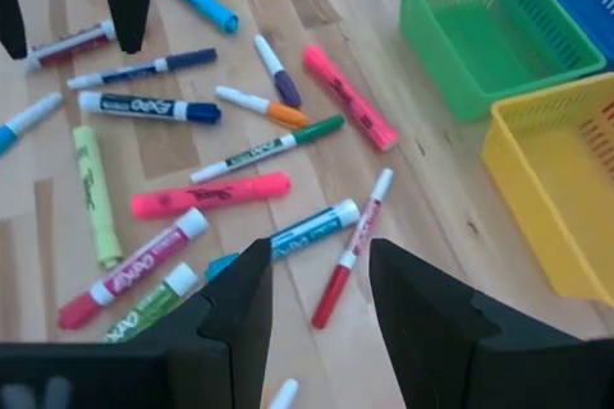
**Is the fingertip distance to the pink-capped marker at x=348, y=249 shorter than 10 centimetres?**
no

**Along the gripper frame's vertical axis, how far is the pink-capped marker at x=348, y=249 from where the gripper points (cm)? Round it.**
Go 10 centimetres down.

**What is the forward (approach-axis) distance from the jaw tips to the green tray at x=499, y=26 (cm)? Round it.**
Roughly 34 centimetres ahead of the tips.

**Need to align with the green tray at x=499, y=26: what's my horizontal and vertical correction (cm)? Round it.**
20 centimetres right and 6 centimetres up.

